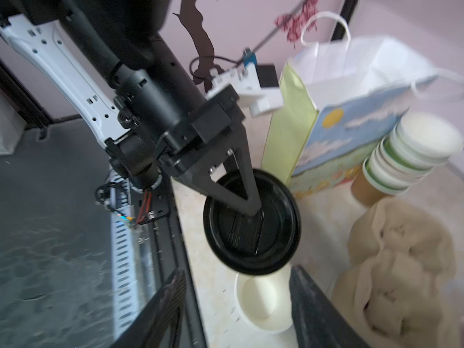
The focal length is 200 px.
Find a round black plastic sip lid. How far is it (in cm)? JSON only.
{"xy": [255, 243], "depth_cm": 18.0}
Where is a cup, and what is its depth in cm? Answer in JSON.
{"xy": [263, 295], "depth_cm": 34.8}
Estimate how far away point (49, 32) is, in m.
0.29
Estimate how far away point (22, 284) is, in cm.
34.2
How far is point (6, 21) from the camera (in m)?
0.27
